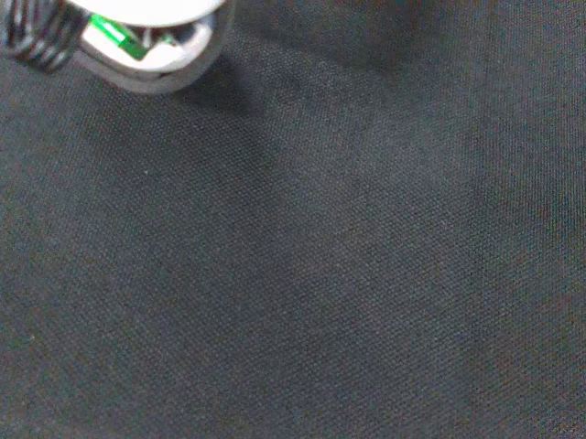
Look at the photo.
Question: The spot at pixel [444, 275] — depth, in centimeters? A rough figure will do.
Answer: about 12 centimeters

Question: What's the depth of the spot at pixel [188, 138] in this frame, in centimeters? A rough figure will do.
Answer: about 12 centimeters

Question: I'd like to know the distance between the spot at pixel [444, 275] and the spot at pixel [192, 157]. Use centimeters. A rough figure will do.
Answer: about 6 centimeters

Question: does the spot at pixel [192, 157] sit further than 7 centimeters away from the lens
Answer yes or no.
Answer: yes

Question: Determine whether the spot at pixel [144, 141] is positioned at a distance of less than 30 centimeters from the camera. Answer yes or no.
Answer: yes

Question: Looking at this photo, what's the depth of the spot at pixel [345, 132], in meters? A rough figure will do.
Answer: about 0.13 meters

